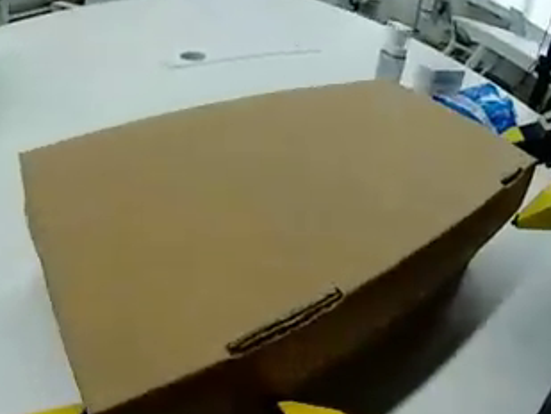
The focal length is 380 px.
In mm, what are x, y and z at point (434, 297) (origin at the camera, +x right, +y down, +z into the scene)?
(123, 63, 262)

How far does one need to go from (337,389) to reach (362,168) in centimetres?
12.3

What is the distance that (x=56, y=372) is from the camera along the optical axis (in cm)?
16.9

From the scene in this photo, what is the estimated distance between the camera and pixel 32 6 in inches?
85.74

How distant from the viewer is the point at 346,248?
12.7cm

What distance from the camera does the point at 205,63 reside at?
522 mm

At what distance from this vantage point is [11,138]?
1.079ft

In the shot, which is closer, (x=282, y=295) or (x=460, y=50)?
(x=282, y=295)

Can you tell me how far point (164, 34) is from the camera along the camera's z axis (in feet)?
2.052

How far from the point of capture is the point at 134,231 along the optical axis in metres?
0.122

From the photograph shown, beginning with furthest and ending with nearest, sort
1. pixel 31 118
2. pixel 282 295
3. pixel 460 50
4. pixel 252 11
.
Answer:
pixel 460 50 → pixel 252 11 → pixel 31 118 → pixel 282 295

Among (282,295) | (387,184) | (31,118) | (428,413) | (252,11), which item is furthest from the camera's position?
(252,11)

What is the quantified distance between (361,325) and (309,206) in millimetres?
48

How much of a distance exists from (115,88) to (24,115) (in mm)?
121

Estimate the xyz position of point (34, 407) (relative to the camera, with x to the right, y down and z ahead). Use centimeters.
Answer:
(-12.4, 10.8, 15.0)

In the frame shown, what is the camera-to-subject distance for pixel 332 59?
61.9 cm

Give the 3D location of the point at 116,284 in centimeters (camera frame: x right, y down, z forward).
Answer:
(-4.7, 2.3, 10.3)

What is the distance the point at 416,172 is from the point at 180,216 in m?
0.115

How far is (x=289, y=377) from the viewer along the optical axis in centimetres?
11.7

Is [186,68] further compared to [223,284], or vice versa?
[186,68]

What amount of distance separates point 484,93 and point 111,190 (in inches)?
21.18

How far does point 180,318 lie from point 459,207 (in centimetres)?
13.0

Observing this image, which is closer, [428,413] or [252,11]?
[428,413]
